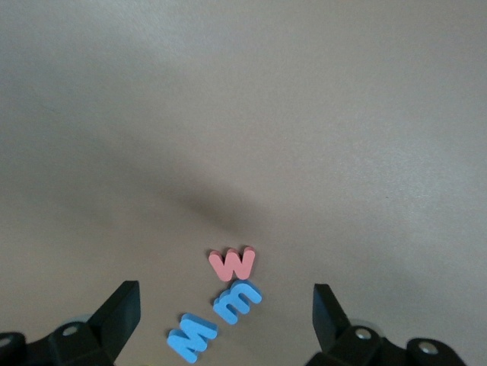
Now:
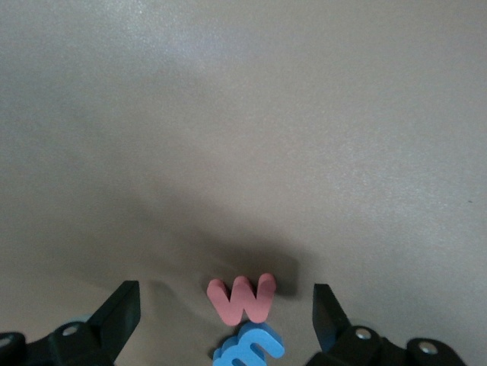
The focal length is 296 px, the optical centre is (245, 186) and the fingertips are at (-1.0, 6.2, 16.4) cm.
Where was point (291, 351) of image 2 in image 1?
[266, 299]
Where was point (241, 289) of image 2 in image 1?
[232, 257]
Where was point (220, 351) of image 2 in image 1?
[218, 299]
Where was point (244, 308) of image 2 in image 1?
[234, 270]
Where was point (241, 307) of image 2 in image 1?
[232, 269]
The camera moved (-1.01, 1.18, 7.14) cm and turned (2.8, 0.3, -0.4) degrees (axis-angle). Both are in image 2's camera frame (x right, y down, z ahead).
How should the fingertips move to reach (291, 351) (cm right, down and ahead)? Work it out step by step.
Same point in image 1: (266, 299)
Lens distortion: small
Corrected for the turn = (266, 299) rotated by (-2.8, -0.3, 0.4) degrees = (264, 316)
Parallax in y = 316 - 351 = -35 px
Pixels from centre = 316 - 186 = 130 px
Depth = (focal length × move down - pixels from centre × move ahead) / parallax = (296 × 1.18 - 130 × 7.14) / (-35) = (349.28 - 928.2) / (-35) = -578.92 / (-35) = 16.5 cm
Right of the camera = (x - centre x) × depth / focal length = (291 - 245) × 16.5 / 296 = 2.6 cm
Down from the camera = (y - centre y) × depth / focal length = (351 - 186) × 16.5 / 296 = 9.2 cm
From the fingertips = (right, down, depth) - fingertips = (2.6, 9.2, 16.5) - (-1.0, 6.2, 16.4) = (3.6, 3.0, 0.1) cm
Would closing now pinch that exact spot? no
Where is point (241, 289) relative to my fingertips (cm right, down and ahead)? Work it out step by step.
Same point in image 1: (232, 257)
Lens distortion: small
Corrected for the turn = (232, 257) rotated by (-2.8, -0.3, 0.4) degrees = (230, 272)
Parallax in y = 272 - 289 = -17 px
Pixels from centre = 272 - 186 = 86 px
Depth = (focal length × move down - pixels from centre × move ahead) / parallax = (296 × 1.18 - 86 × 7.14) / (-17) = (349.28 - 614.04) / (-17) = -264.76 / (-17) = 15.6 cm
Right of the camera = (x - centre x) × depth / focal length = (241 - 245) × 15.6 / 296 = -0.2 cm
Down from the camera = (y - centre y) × depth / focal length = (289 - 186) × 15.6 / 296 = 5.4 cm
From the fingertips = (right, down, depth) - fingertips = (-0.2, 5.4, 15.6) - (-1.0, 6.2, 16.4) = (0.8, -0.8, -0.8) cm
Would closing now pinch that exact spot? yes
